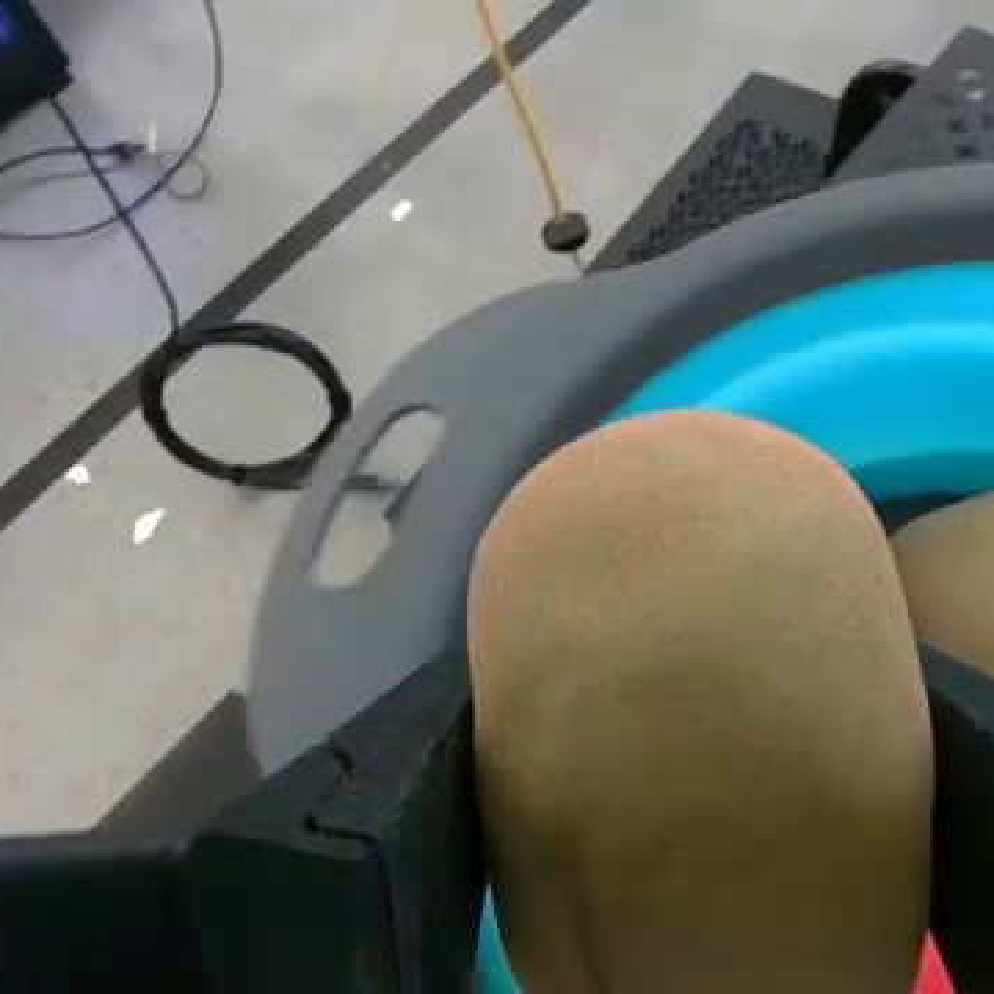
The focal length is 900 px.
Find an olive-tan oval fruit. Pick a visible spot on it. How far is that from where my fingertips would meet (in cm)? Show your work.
Where the fingertips would meet: pixel (689, 662), depth ≈ 11.0 cm
Olive-tan oval fruit: pixel (699, 686), depth ≈ 7.5 cm
Forward = object depth - fingertip depth = 7.5 - 11.0 = -3.5 cm
Right of the fingertips ≈ -0.2 cm
Down from the fingertips ≈ -0.4 cm
Distance = √(forward² + right² + down²) = √((-3.5)² + (-0.2)² + (-0.4)²) = 3.5 cm
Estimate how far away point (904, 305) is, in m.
0.171
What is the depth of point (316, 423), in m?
1.408
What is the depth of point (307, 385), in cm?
144.4
